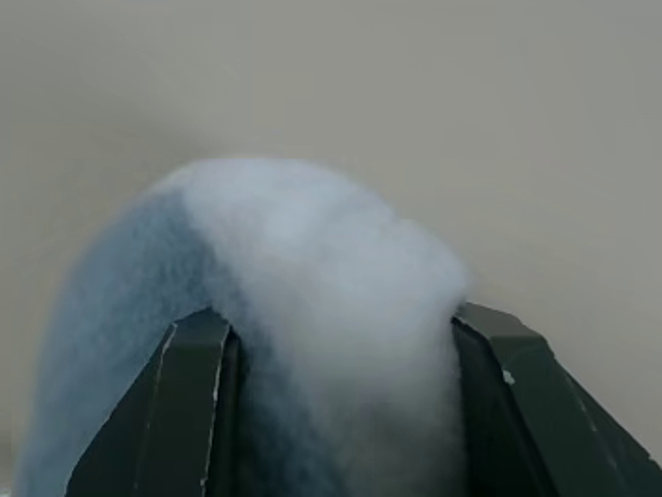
Query: What's the z-distance of the spot at pixel x=333, y=475 from the camera, in millimeters? No need to be exact. Format: JSON
Result: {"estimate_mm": 77}
Query: How far do you reckon the spot at pixel x=462, y=356 is from the spot at pixel x=243, y=222, in millimeters? No need to be exact. Format: JSON
Result: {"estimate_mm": 29}
Query: What distance separates the spot at pixel x=379, y=352 from the camera, in millimeters? No need to be exact. Format: JSON
Result: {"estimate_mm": 81}
